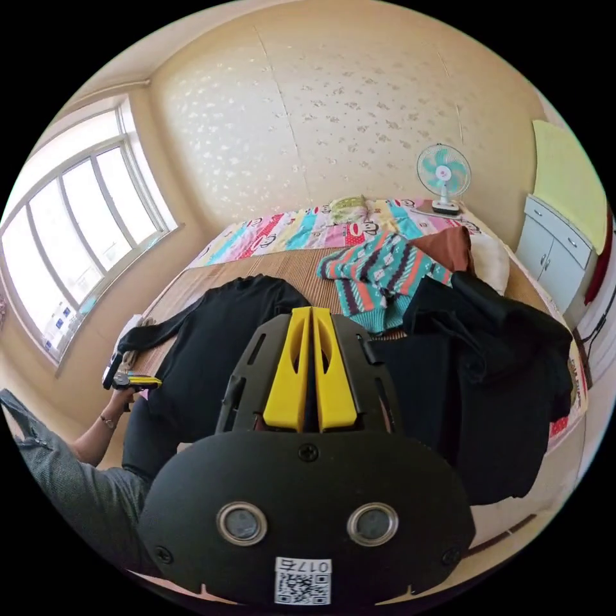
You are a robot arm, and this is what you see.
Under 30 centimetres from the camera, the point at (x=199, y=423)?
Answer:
No.
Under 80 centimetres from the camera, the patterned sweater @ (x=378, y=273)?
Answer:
Yes.
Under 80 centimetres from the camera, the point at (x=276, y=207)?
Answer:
No.
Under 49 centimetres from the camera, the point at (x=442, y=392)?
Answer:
Yes.
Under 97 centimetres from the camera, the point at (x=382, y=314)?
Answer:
Yes.
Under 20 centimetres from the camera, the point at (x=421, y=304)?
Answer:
No.
